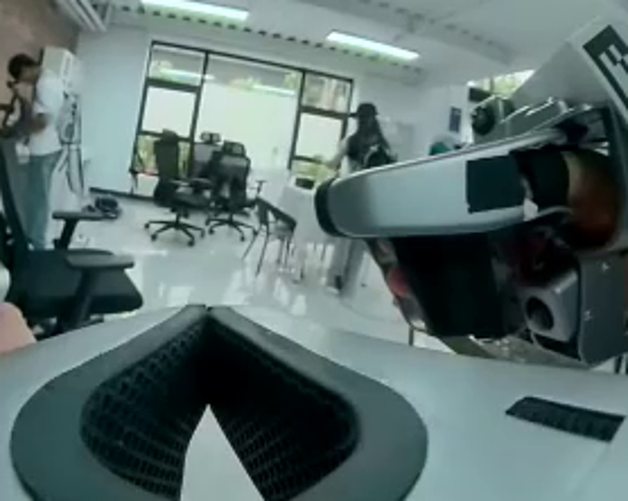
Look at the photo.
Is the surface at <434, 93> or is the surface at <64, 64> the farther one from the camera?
the surface at <434, 93>
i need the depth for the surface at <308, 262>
3.7 metres
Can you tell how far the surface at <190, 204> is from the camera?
3.5 metres
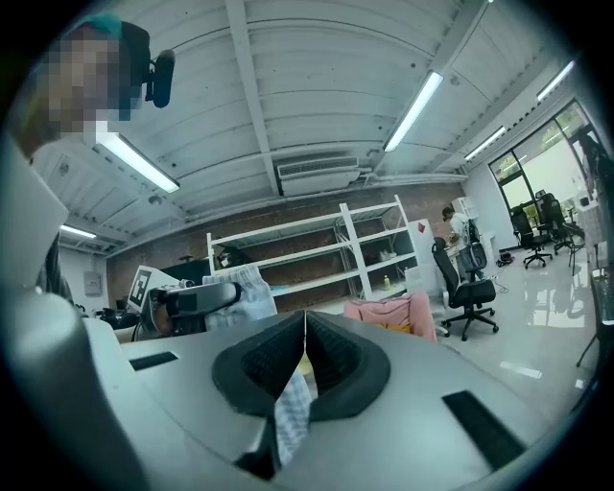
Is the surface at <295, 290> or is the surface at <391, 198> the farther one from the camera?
the surface at <391, 198>
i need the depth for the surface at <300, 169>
2.0 metres
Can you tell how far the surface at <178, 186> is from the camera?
1.4 metres
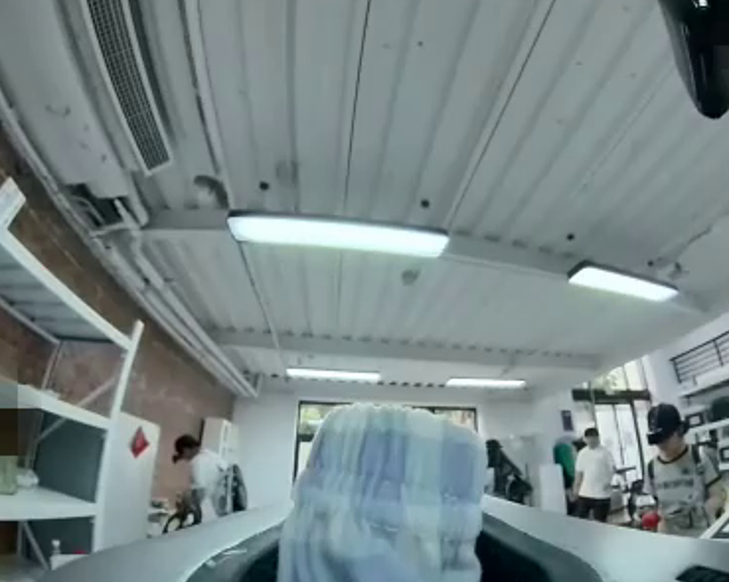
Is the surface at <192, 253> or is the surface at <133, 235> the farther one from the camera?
the surface at <192, 253>
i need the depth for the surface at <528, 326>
3.3 metres
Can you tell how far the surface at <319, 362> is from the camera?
4.2 metres
